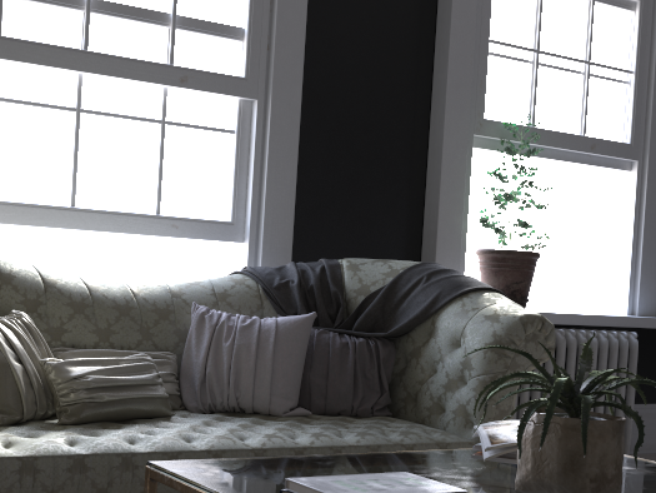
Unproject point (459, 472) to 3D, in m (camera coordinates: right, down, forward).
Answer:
(0.33, 0.57, 2.77)

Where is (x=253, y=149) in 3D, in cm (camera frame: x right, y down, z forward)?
(-38, -49, 561)

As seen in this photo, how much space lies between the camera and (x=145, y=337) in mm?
4652

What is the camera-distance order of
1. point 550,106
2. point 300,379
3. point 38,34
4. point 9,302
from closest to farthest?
point 9,302, point 300,379, point 38,34, point 550,106

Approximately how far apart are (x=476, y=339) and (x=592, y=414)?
1.95 meters

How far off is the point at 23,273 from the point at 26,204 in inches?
27.1

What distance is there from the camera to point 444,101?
6231 millimetres

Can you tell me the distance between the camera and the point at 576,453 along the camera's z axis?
2418mm

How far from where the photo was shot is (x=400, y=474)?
93.5 inches

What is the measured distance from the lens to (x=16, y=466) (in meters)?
3.42

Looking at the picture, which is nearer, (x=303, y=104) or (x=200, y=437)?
(x=200, y=437)

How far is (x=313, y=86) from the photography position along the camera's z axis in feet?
19.4

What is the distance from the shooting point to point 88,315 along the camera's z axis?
453 centimetres

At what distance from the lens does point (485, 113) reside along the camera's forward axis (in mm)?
6446

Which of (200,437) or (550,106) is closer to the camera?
(200,437)

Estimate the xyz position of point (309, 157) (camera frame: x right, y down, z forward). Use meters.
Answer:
(-0.10, -0.47, 5.91)

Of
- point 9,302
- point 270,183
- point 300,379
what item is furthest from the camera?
point 270,183

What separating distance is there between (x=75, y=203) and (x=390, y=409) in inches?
68.7

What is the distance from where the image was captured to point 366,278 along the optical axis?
5.06 metres

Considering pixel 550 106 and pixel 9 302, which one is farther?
pixel 550 106

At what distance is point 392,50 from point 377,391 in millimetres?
2235

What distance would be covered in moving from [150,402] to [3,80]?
175 centimetres

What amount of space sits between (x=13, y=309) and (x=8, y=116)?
1.09 meters
